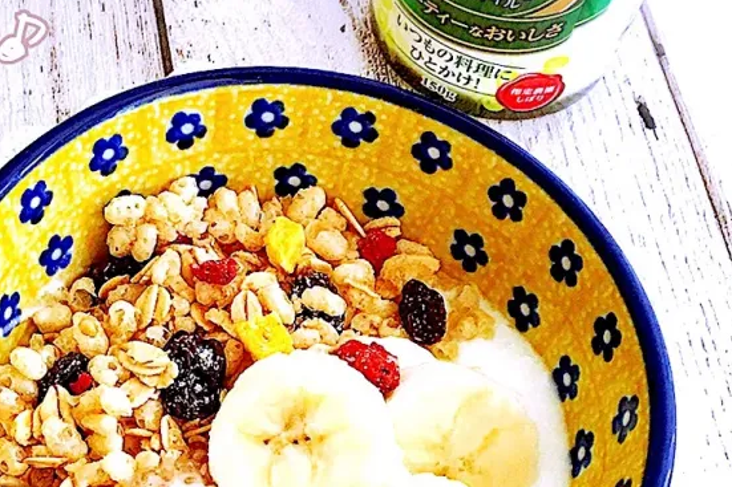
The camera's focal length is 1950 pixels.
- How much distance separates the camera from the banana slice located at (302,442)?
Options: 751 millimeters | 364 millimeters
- 364 millimeters
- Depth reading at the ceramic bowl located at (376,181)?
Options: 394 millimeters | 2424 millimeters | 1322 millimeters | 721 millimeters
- 394 millimeters
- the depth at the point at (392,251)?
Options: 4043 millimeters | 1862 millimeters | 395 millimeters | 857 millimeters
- 395 millimeters
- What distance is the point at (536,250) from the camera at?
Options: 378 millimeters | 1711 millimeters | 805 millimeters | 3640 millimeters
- 378 millimeters
